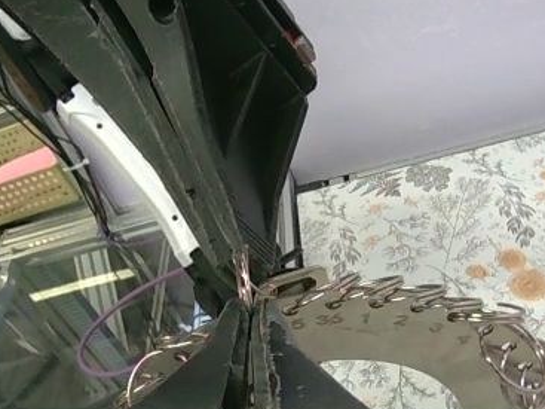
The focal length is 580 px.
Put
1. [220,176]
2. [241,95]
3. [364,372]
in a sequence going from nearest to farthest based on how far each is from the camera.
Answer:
1. [220,176]
2. [241,95]
3. [364,372]

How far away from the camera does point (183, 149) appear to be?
0.17m

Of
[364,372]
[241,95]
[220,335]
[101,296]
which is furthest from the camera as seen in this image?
[101,296]

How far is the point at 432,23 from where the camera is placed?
2.445 feet

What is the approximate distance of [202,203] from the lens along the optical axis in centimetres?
16.6

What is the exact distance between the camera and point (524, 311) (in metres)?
0.57

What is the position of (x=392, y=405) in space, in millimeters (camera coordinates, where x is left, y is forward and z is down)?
(-112, 536, 188)

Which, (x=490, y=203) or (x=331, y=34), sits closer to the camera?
(x=490, y=203)

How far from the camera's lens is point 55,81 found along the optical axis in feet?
1.73

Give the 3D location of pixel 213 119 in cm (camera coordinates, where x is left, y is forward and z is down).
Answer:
(1.8, 18.0, -2.6)

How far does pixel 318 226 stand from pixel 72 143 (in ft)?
1.22

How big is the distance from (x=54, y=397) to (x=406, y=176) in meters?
0.52

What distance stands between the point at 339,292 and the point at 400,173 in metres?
0.66

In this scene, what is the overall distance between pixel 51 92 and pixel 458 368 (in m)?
0.47

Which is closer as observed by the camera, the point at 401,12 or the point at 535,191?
the point at 535,191

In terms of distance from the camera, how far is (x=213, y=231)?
165mm

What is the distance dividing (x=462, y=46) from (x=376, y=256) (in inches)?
11.88

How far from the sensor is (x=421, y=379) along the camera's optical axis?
546 mm

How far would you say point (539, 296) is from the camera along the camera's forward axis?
578mm

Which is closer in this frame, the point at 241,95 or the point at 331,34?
the point at 241,95

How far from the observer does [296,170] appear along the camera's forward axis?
88.0 cm

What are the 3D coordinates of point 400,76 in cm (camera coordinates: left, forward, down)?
(-17.0, 79.1, -17.0)
